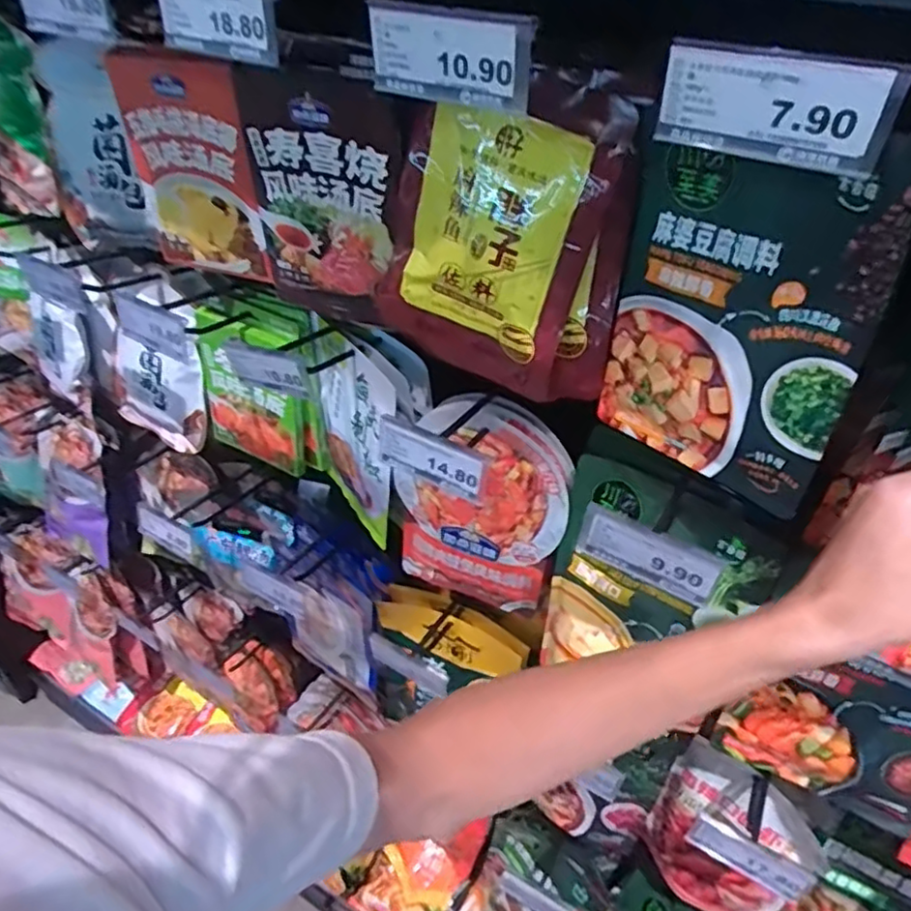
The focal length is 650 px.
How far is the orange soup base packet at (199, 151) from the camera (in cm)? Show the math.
Edges: (163, 49), (209, 270)
Actual size ≈ 20.3 cm
Size in the image = sqrt((209 - 163)^2 + (270 - 49)^2) = 226 px
Depth = focal length * actual size / size in the image = 650 * 20.3 / 226 = 58.4 cm
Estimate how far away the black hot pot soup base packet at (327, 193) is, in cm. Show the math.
Edges: (317, 70), (317, 312)
Actual size ≈ 20.3 cm
Size in the image = 312 - 70 = 242 px
Depth = focal length * actual size / size in the image = 650 * 20.3 / 242 = 54.5 cm
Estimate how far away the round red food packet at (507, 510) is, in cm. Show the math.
Edges: (485, 393), (487, 604)
Actual size ≈ 21.8 cm
Size in the image = sqrt((487 - 485)^2 + (604 - 393)^2) = 211 px
Depth = focal length * actual size / size in the image = 650 * 21.8 / 211 = 67.2 cm
